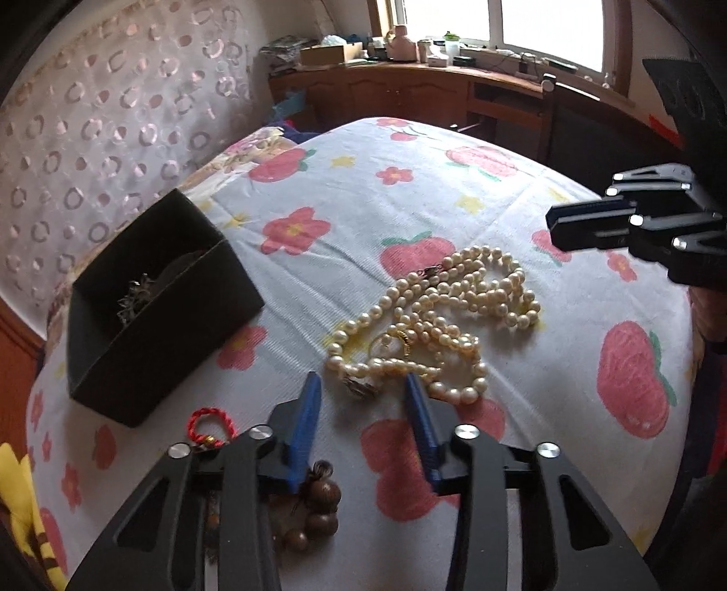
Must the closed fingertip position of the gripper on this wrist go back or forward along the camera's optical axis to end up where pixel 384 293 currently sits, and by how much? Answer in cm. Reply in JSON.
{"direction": "forward", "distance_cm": 3.1}

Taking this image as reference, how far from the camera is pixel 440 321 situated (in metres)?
0.142

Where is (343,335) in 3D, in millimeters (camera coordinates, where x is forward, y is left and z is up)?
(145, 10, -14)

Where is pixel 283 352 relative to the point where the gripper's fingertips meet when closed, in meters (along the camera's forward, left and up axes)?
(0.017, 0.043, 0.011)

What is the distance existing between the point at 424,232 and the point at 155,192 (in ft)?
6.639

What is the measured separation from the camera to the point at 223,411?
0.129 metres

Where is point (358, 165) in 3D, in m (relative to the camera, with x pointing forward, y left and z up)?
(0.256, 0.004, 0.146)

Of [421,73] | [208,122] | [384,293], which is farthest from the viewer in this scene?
[208,122]

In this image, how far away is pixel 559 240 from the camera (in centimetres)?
11.3

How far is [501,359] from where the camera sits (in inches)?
5.10

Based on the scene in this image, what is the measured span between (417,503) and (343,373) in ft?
0.231

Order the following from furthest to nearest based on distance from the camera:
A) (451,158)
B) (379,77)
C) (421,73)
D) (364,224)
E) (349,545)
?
(379,77), (421,73), (451,158), (364,224), (349,545)

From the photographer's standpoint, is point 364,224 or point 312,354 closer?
point 312,354

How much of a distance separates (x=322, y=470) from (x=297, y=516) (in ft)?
0.087

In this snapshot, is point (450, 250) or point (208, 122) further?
point (208, 122)

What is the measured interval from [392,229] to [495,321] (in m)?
0.096

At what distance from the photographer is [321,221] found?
208 mm

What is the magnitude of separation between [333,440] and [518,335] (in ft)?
0.360

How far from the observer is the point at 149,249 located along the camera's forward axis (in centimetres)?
18.0

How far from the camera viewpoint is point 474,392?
0.118 m

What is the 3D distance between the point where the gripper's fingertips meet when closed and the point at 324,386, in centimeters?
1.9

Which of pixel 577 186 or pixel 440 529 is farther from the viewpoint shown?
pixel 577 186

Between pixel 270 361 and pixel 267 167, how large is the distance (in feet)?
0.810

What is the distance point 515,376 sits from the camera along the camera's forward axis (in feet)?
0.404

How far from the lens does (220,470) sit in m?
0.063

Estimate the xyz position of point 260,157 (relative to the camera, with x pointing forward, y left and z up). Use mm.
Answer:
(939, 408, 605)

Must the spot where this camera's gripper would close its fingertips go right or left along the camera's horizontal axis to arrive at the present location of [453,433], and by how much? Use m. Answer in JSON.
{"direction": "right", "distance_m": 0.028}
